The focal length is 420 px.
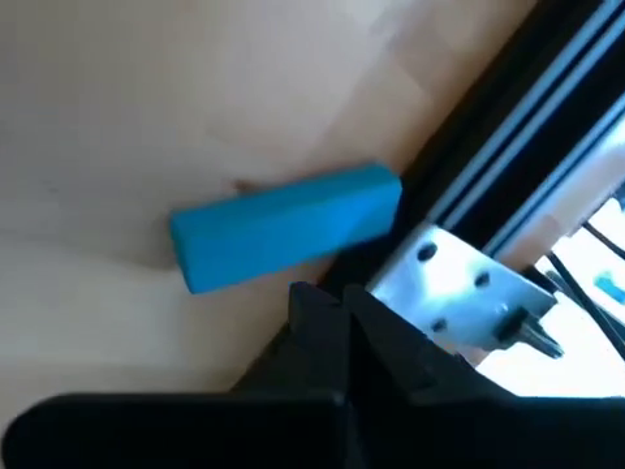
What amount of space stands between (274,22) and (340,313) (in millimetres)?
74

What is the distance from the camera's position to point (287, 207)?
0.130 meters

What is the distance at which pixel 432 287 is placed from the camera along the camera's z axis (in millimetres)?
179

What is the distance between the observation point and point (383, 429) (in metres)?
0.071

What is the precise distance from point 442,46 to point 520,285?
13.5 cm

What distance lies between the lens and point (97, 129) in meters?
0.103

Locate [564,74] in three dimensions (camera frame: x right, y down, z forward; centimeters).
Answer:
(9.0, -5.7, 15.2)

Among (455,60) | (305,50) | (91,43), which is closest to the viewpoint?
(91,43)

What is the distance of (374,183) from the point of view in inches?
5.60

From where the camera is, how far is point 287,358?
0.218 feet

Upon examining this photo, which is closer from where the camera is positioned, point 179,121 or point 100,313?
point 179,121

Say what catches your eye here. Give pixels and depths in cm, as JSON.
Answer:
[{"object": "black edge rail", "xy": [488, 188], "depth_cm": 17.2}, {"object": "loose blue block", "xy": [284, 241], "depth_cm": 13.4}]

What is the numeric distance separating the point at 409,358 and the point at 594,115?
15.7 centimetres

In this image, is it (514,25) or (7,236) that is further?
(514,25)

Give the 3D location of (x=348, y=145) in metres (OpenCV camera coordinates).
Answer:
(0.012, -0.029, 0.140)

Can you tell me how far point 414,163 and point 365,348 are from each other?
9.7cm

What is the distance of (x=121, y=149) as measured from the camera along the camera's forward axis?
0.354ft

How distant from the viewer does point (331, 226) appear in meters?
0.140
